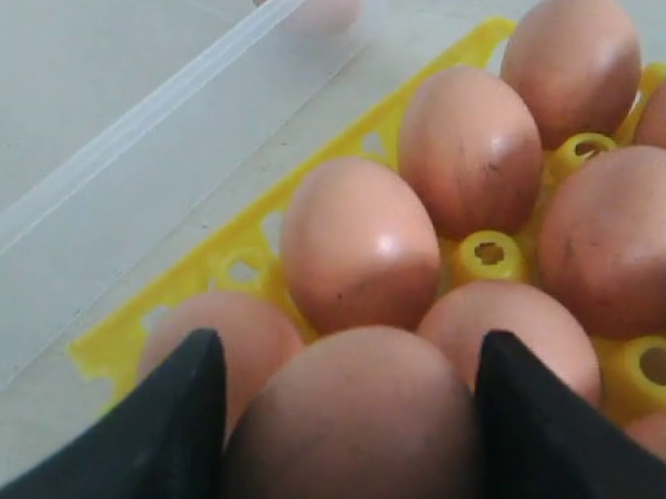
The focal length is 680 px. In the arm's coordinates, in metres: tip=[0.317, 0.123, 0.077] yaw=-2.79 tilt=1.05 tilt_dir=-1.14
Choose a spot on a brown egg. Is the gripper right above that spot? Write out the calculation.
Brown egg: at (350, 447)
Going straight down, the gripper lands at: (352, 380)
Error right in the image ~ 0.001 m
Error up in the image ~ -0.020 m
Image right, in the arm's axes = (cos(yaw), sin(yaw)) = (cos(-2.79), sin(-2.79)) = (-0.939, -0.344)
Image up, in the arm's axes = (-sin(yaw), cos(yaw)) = (0.344, -0.939)
Move = error right * image right + error up * image up = 0.001 * (-0.939, -0.344) + (-0.020) * (0.344, -0.939) = (-0.008, 0.018) m
New position = tip + move = (0.317, 0.123) + (-0.008, 0.018) = (0.309, 0.141) m
Length of the move = sqrt((-0.008)**2 + 0.018**2) = 0.01970 m
Lined up (within 0.02 m)? 0.01970 < 0.02, so yes
